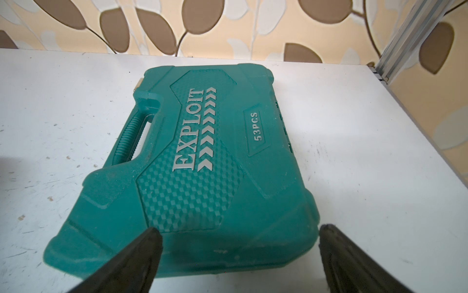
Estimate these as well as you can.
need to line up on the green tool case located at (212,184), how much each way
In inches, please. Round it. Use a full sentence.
Lining up the fingers on the green tool case means moving them 1 inch to the left and 0 inches up.
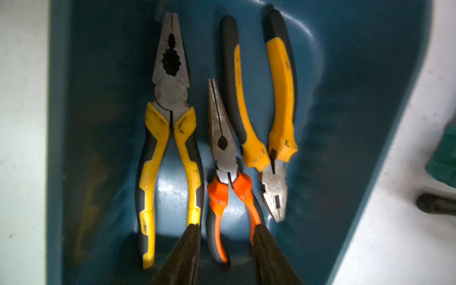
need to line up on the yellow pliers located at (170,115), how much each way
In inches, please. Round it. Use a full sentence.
Lining up the fingers on the yellow pliers located at (170,115) means moving them 2 inches to the left and 2 inches up.
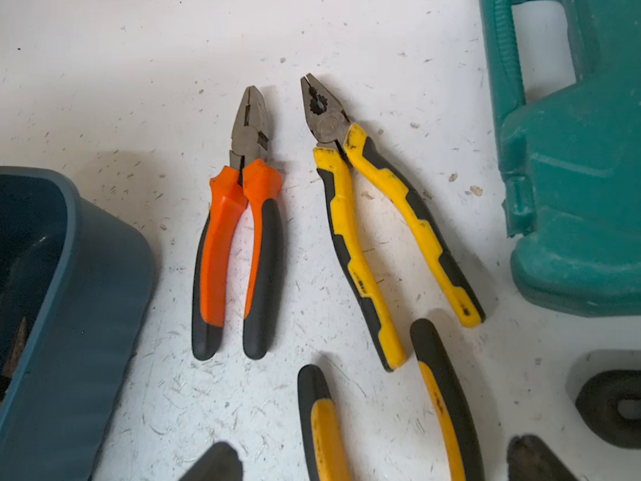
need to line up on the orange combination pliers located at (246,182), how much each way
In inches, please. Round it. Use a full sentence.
Lining up the fingers on the orange combination pliers located at (246,182) means moving them 3 inches to the left and 1 inch up.
